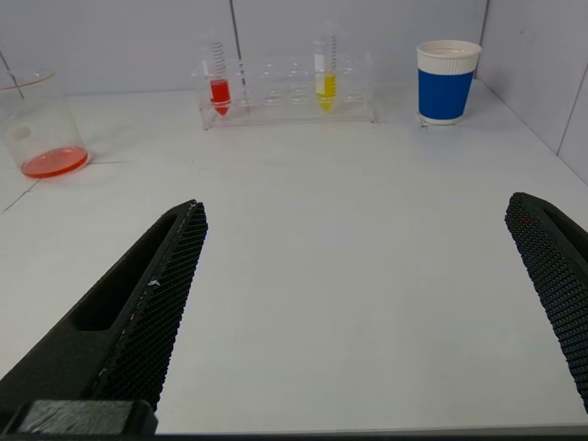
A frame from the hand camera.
Distance of the spot at pixel [371, 207] relative to the red tube seen at [218, 85]? Don't guess: give "n/a" if it isn't shown.
approximately 0.296 metres

Is the spot at pixel [418, 165] at less than 0.2 metres from the camera?
no

What's the distance from my viewpoint to the spot at pixel [478, 114]?
approximately 0.536 metres

Give the pixel coordinates of a yellow tube. Don't guess: give "n/a" if it isn't shown.
[329, 81]

